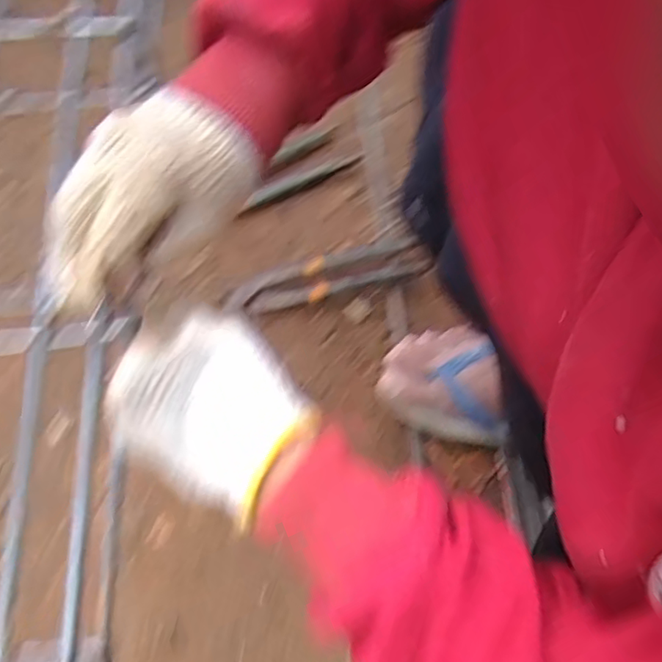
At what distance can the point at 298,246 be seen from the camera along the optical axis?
62.8cm

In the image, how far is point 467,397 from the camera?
1.761 ft

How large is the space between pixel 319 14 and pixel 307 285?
0.332 metres

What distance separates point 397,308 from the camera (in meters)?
0.605

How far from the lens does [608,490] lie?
8.71 inches

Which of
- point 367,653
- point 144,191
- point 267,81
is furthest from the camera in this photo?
point 267,81

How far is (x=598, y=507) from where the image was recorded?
0.743 ft

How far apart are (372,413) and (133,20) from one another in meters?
0.395

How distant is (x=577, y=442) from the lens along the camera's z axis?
0.234 metres

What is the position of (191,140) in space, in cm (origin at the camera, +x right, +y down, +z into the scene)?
(-6.8, -9.2, 27.8)

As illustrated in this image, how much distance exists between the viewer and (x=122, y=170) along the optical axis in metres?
0.268

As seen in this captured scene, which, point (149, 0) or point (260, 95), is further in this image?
point (149, 0)

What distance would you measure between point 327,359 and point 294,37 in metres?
0.357

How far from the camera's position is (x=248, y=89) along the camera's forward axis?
0.972 feet

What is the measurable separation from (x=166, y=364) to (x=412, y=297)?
1.240 ft

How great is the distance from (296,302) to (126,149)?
1.131ft

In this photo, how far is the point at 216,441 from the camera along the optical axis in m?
0.262

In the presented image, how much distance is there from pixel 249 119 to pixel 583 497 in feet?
0.780

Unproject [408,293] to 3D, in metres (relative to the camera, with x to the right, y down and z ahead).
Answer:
(0.082, -0.039, 0.604)

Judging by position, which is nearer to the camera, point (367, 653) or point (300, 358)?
point (367, 653)

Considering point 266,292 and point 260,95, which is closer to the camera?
point 260,95

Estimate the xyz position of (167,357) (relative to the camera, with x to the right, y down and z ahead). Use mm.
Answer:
(-78, 13, 274)

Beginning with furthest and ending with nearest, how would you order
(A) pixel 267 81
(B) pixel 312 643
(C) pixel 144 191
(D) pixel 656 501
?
(B) pixel 312 643 > (A) pixel 267 81 > (C) pixel 144 191 > (D) pixel 656 501
